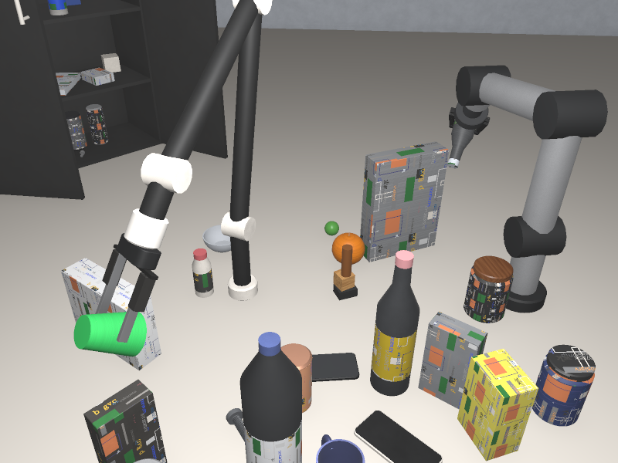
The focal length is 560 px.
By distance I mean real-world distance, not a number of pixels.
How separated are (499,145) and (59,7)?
151.6 centimetres

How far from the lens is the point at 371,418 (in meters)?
1.017

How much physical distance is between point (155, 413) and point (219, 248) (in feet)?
2.017

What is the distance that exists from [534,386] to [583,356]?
0.157 metres

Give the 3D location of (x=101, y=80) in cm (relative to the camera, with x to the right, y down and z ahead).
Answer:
(-67.7, -49.3, 184.1)

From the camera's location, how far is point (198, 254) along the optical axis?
1.260 m

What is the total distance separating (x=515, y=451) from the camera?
0.971 metres

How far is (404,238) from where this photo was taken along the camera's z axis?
1440 millimetres

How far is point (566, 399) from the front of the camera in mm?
972

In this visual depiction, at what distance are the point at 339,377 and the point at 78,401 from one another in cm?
49.4

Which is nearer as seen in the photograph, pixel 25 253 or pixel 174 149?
pixel 174 149

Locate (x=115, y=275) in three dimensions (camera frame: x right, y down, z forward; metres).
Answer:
(-0.315, 0.071, 0.917)

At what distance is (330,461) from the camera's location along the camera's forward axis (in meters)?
0.886

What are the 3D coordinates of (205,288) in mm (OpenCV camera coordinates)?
(-239, 132, 1299)

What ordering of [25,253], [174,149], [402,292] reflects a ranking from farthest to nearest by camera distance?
[25,253]
[402,292]
[174,149]

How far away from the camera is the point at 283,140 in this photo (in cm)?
206.7

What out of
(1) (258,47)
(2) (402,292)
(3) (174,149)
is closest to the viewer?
(3) (174,149)

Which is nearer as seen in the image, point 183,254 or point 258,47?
point 258,47

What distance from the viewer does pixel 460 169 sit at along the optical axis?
1.882m

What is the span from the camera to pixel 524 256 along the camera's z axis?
3.981ft

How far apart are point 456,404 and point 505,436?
124mm

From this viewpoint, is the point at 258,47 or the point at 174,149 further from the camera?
the point at 258,47

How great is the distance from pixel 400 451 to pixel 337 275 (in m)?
0.439
